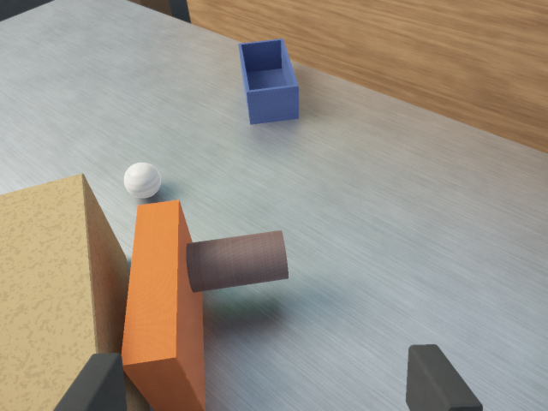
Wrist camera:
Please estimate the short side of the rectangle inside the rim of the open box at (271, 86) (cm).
4.4 centimeters.

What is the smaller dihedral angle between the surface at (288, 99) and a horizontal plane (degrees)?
90 deg.

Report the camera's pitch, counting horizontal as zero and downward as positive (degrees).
47 deg.

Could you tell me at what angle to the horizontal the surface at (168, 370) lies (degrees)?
90 deg.

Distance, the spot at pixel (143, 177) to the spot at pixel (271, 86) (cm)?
19.8 centimeters.

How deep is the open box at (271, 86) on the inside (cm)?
3.5 centimeters.

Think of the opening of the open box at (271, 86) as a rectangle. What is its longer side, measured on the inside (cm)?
9.4 centimeters.

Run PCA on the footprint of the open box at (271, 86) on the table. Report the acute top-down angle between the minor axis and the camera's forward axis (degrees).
82 deg.

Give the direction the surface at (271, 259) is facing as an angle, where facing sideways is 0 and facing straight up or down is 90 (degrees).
47 deg.

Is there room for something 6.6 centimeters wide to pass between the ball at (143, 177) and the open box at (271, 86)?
Yes.

